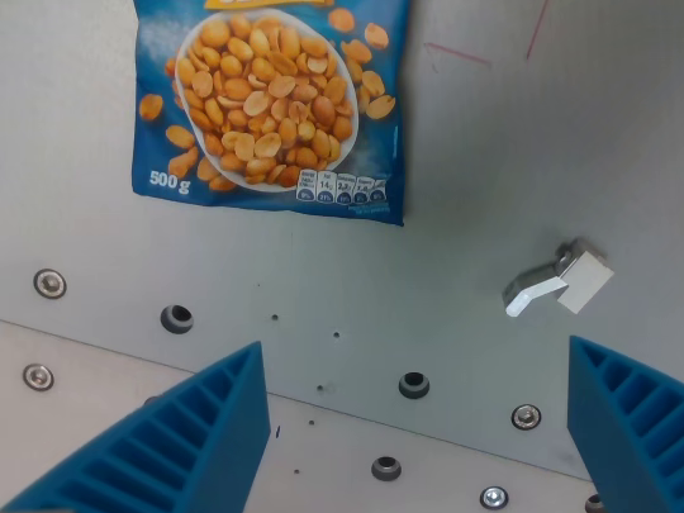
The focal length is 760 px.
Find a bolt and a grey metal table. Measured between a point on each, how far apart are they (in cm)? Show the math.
Bolt: at (50, 281), depth ≈ 42.0 cm
Grey metal table: at (660, 145), depth ≈ 39.1 cm
Gap across the image ≈ 33.0 cm
Depth gap = 42.0 - 39.1 = 2.9 cm
Straight-line distance = √(gap across the image² + depth gap²) = √(33.0² + 2.9²) = 33.1 cm
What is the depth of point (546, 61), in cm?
37.5
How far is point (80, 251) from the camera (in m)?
0.41
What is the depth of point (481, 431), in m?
0.45
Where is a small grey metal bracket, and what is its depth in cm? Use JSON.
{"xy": [560, 284], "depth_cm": 39.8}
